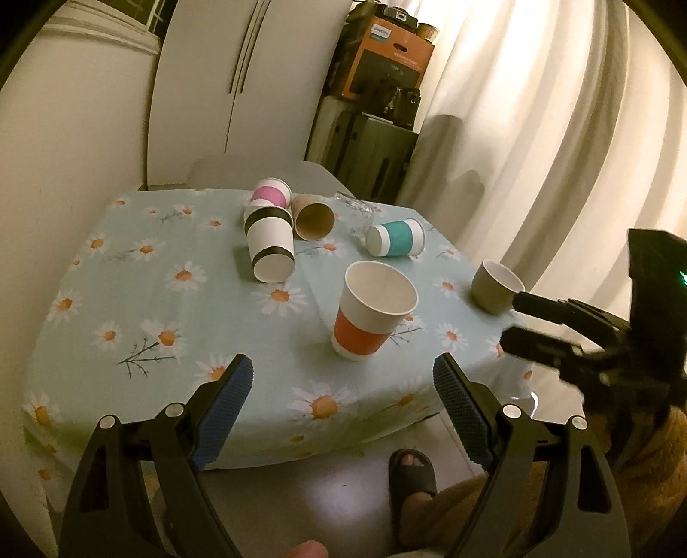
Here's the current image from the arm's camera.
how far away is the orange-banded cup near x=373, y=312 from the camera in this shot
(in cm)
22.2 cm
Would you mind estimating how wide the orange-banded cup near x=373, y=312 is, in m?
0.060 m
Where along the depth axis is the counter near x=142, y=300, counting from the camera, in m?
0.250 m
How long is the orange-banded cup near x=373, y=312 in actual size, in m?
0.098 m
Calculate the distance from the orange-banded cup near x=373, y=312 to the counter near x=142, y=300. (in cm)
26.8 cm
